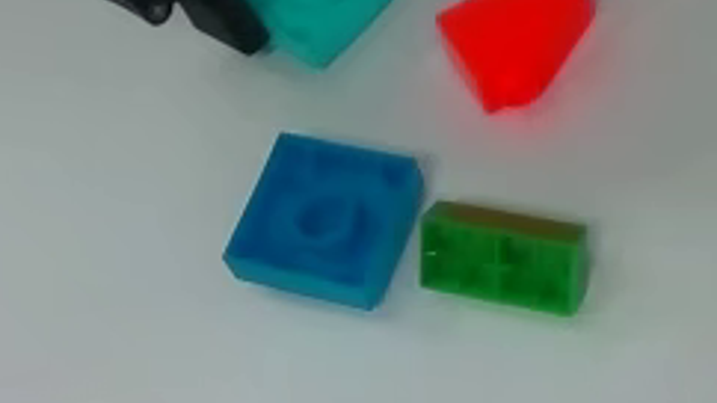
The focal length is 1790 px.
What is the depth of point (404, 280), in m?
0.36
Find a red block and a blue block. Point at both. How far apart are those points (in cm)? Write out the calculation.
Red block: pixel (508, 34), depth ≈ 37.0 cm
Blue block: pixel (324, 226), depth ≈ 36.1 cm
Gap in the image plane ≈ 5.5 cm
Depth gap = 37.0 − 36.1 = 0.9 cm
Straight-line distance = √(gap in the image plane² + depth gap²) = √(5.5² + 0.9²) = 5.6 cm
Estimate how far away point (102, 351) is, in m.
0.37
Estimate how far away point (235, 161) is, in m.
0.39
